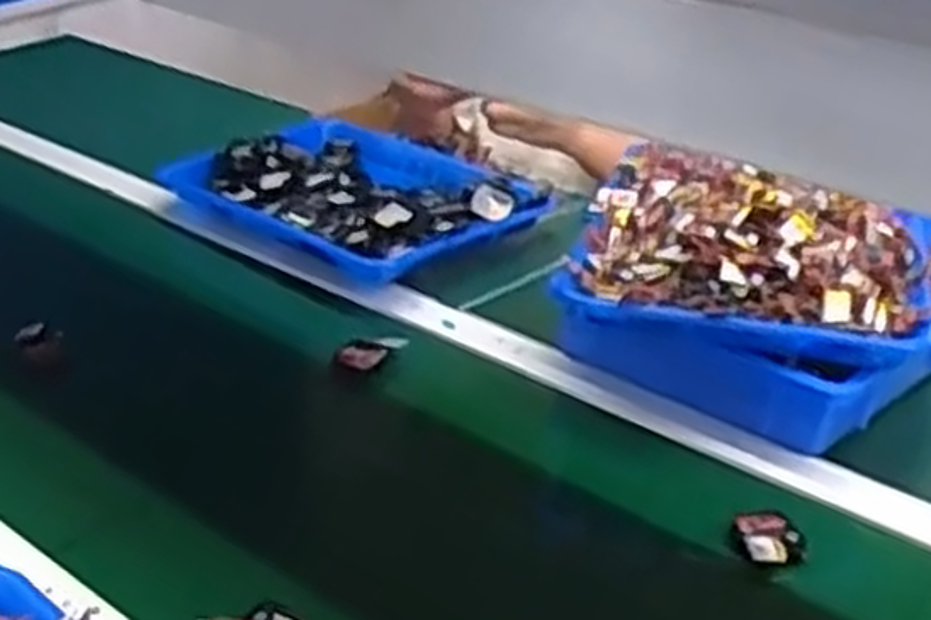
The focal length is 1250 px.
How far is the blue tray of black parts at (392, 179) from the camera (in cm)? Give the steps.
Opposite edges: (156, 174), (551, 206)
Actual size: about 38.7 cm
Size in pixels = sqrt((551 - 156)^2 + (206 - 174)^2) = 396 px
Depth = focal length * actual size / size in pixels = 1250 * 38.7 / 396 = 122.2 cm
